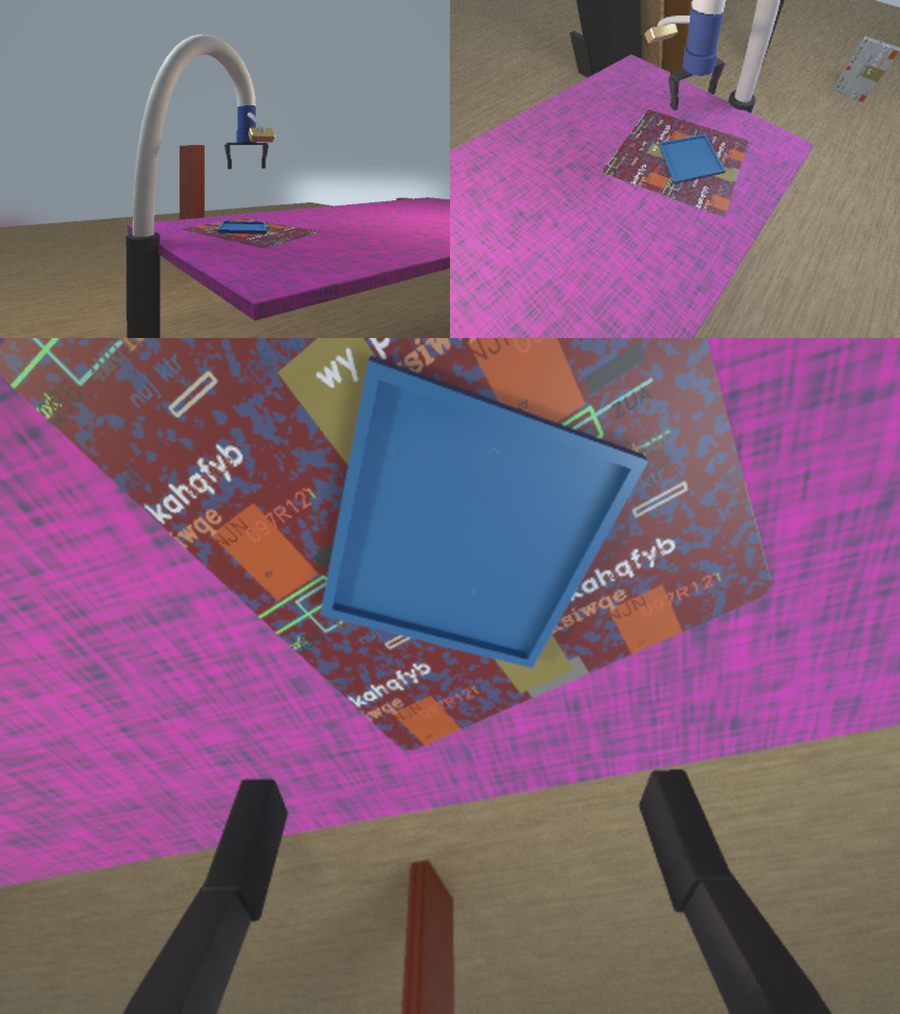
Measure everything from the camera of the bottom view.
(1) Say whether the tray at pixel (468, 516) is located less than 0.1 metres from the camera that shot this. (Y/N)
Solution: N
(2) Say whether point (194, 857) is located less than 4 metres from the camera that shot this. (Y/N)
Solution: Y
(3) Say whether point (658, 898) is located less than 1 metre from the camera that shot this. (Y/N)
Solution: N
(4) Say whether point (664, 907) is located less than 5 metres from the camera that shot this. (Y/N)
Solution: Y
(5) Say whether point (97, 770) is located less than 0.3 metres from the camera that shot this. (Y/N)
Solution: N
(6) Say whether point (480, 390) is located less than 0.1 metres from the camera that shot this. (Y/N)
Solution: N
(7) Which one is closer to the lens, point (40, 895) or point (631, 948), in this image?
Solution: Point (40, 895)
